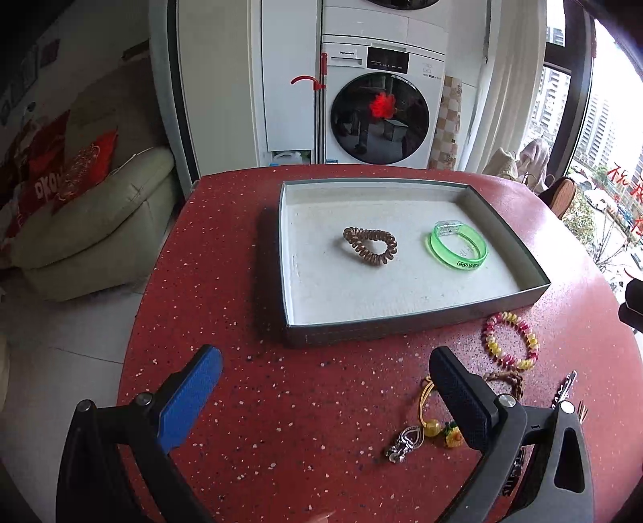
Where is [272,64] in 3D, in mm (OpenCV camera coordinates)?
(-230, -940, 793)

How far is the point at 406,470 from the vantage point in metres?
0.127

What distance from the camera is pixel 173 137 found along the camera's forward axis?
0.740m

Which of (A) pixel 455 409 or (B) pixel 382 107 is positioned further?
(B) pixel 382 107

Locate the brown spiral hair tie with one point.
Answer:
[371, 246]

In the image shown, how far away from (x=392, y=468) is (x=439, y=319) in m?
0.126

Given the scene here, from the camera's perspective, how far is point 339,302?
0.223 metres

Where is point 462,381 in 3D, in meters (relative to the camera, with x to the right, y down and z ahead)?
(0.053, 0.040, 0.078)

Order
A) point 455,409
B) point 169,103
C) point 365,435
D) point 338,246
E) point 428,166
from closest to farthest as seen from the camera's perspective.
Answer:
point 455,409, point 365,435, point 338,246, point 169,103, point 428,166

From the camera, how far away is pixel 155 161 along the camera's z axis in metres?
0.688

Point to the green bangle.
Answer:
(457, 244)

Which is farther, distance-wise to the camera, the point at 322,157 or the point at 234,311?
the point at 322,157

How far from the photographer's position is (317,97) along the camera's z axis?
2.546 ft

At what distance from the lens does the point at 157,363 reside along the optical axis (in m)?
0.177

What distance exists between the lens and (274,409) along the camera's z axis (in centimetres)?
16.1

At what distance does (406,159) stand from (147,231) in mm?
1255

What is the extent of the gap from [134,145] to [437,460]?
1.433 m

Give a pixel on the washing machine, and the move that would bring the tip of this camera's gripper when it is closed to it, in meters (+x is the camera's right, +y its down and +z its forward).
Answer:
(382, 109), offset (0.279, -0.826, 0.839)

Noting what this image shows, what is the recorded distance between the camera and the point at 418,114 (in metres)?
0.984

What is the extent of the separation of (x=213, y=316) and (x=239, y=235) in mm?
115

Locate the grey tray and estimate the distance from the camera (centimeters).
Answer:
(406, 322), 18.4 centimeters

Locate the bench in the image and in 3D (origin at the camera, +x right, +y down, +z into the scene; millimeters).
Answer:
(225, 258), at (-112, -19, 266)
